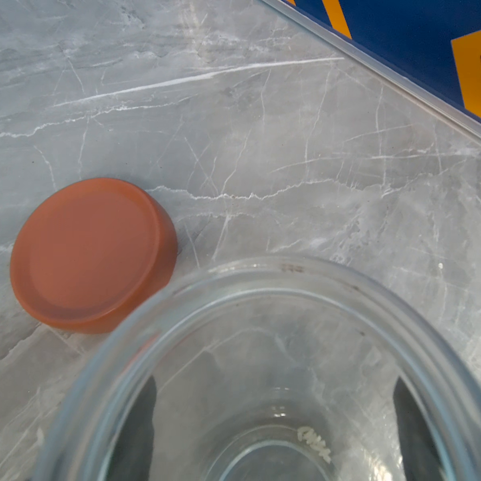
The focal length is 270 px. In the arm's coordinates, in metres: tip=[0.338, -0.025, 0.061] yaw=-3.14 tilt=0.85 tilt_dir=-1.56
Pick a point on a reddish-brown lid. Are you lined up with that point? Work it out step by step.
Reddish-brown lid: pixel (95, 244)
Going straight down, the gripper lands at: (278, 377)
Offset right in the picture ≈ -0.103 m
Offset up in the picture ≈ 0.062 m
Picture right, in the arm's axes = (cos(yaw), sin(yaw)) = (cos(-3.14), sin(-3.14)) = (-1.000, -0.002)
Picture up, in the arm's axes = (-sin(yaw), cos(yaw)) = (0.002, -1.000)
Move = offset right * picture right + offset up * picture up = -0.103 * (-1.000, -0.002) + 0.062 * (0.002, -1.000) = (0.103, -0.062) m
New position = tip + move = (0.338, -0.025) + (0.103, -0.062) = (0.441, -0.087) m
Length of the move = sqrt(0.103^2 + (-0.062)^2) = 0.120 m
Lined up (within 0.02 m)? 0.120 >= 0.02, so no
